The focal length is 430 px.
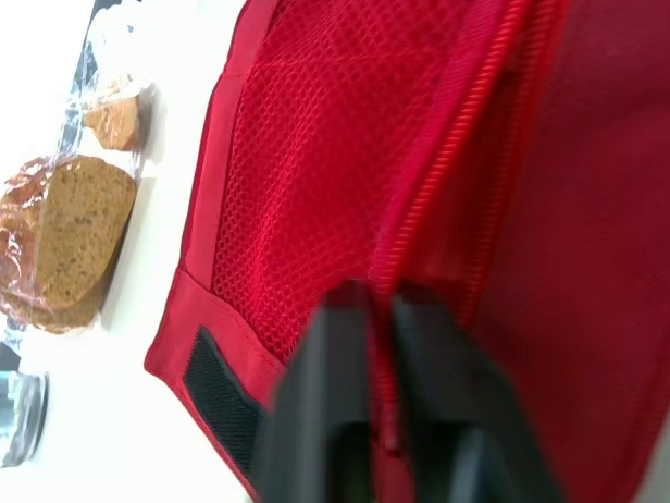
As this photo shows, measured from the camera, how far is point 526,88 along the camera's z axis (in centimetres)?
9.6

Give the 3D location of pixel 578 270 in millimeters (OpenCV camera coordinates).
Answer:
(59, 5, 103)

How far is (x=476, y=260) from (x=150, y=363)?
0.495ft

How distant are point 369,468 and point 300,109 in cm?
10.6

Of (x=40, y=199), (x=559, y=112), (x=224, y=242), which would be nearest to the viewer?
(x=559, y=112)

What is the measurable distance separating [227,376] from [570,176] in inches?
4.68

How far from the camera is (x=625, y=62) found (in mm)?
100

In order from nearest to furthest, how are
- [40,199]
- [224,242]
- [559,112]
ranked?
1. [559,112]
2. [224,242]
3. [40,199]

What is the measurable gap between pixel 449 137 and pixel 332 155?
0.127ft

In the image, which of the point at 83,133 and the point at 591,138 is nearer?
the point at 591,138

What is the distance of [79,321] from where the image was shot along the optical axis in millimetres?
314

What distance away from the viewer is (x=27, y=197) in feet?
0.91

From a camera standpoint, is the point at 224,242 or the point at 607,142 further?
the point at 224,242

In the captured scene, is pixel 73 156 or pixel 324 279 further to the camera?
pixel 73 156

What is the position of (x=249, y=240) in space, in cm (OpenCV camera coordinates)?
(-2.9, -0.4, 14.6)

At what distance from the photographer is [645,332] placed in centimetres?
9.9

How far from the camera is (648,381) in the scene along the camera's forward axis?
9.8 centimetres

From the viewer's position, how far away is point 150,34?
1.149ft

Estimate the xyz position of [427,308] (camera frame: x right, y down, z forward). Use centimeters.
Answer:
(1.7, 1.0, 7.7)

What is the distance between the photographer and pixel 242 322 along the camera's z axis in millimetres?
141

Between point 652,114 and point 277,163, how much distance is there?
102 millimetres

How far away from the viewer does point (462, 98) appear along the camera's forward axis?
0.09 m

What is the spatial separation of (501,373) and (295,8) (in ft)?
0.45
